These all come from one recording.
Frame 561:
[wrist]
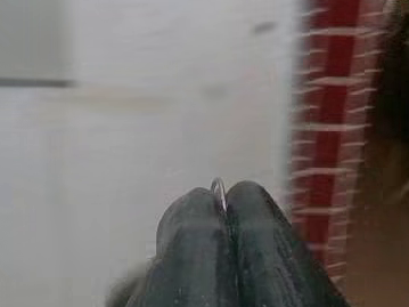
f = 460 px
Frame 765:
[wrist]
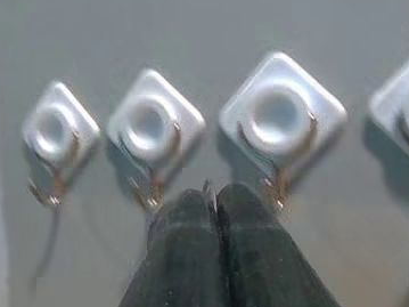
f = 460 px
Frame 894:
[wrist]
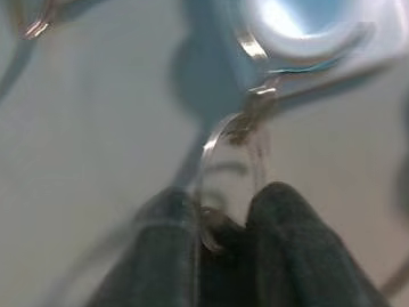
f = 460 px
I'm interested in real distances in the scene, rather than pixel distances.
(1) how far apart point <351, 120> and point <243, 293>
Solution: 4.5cm
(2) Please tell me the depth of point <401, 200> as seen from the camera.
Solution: 10.5cm
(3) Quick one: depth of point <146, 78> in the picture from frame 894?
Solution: 11.3cm
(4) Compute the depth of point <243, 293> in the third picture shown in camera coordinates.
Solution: 10.1cm
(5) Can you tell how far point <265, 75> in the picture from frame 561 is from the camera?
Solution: 52.3cm
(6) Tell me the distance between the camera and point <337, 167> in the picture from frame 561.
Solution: 51.9cm
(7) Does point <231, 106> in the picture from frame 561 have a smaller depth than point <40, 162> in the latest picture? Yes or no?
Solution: No
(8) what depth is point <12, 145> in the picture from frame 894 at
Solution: 12.7cm
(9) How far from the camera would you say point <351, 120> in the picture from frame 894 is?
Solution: 10.3cm
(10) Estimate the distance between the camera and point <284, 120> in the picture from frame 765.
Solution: 18.4cm
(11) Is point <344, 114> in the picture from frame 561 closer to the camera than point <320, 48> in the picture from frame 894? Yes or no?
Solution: No
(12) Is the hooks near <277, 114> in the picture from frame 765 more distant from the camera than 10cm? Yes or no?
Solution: Yes
